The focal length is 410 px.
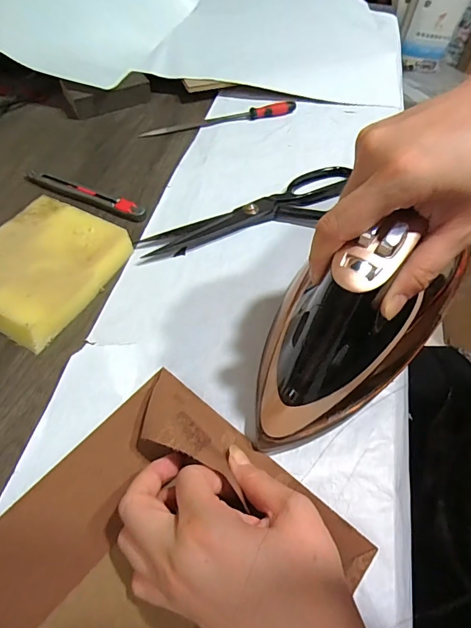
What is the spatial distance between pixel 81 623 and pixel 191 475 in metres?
0.10

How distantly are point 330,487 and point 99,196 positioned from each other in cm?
34.2

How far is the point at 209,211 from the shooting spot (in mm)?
411

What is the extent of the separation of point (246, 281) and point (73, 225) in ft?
0.55

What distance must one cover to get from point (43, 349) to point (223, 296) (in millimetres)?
152

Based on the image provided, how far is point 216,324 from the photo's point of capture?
0.34 metres

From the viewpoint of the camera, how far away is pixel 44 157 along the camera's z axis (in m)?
0.45

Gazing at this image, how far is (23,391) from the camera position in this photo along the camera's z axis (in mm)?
302

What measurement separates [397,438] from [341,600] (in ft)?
0.45

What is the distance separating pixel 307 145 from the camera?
19.14 inches

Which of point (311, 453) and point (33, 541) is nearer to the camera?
point (33, 541)

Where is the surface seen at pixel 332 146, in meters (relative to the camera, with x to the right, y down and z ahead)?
(0.116, -0.199, 0.488)

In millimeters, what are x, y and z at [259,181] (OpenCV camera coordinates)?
(26, -144, 446)

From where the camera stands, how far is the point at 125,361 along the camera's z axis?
31.5 cm

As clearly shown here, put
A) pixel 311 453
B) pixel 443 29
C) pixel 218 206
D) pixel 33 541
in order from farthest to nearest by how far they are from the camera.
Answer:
pixel 443 29
pixel 218 206
pixel 311 453
pixel 33 541

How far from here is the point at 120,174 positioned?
447mm

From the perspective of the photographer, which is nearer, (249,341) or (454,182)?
(454,182)

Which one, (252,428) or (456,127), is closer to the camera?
(456,127)

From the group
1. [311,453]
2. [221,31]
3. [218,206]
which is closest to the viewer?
[311,453]

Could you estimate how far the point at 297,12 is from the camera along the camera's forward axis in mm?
644

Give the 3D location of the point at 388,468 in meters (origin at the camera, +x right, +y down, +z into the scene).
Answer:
(0.106, 0.106, 0.280)

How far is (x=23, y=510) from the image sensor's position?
0.826 feet

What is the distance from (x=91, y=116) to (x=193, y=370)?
36.8 centimetres
